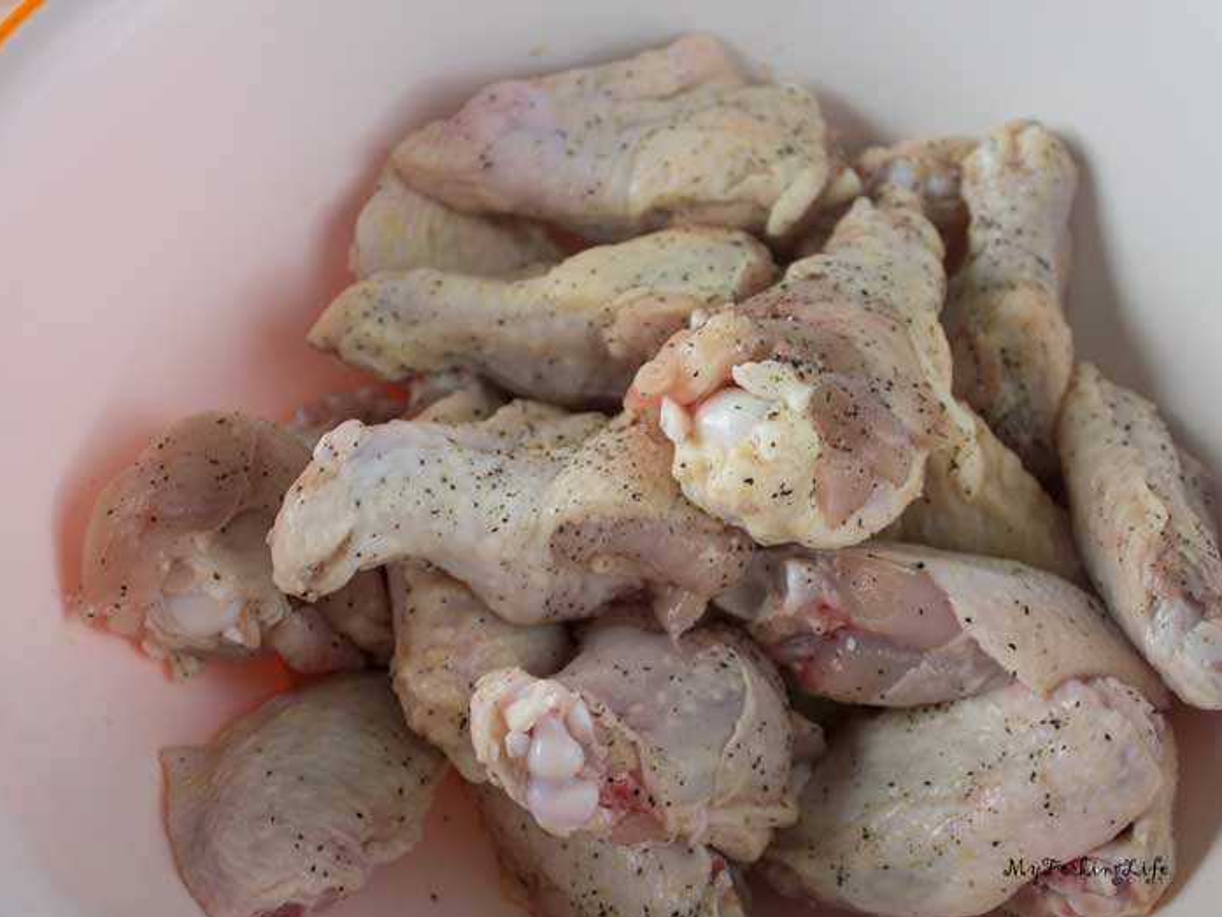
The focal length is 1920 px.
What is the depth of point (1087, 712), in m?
0.351
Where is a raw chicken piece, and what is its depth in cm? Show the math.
Location: (507, 514)
Edge pixels: (286, 497), (742, 539)
Size in pixels = sqrt((742 - 286)**2 + (539 - 497)**2) = 458 px
Real size ~ 8.5 cm
Depth = focal length * real size / size in pixels = 1920 * 8.5 / 458 = 35.6 cm
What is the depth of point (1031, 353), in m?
0.397
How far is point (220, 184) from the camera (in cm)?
39.8
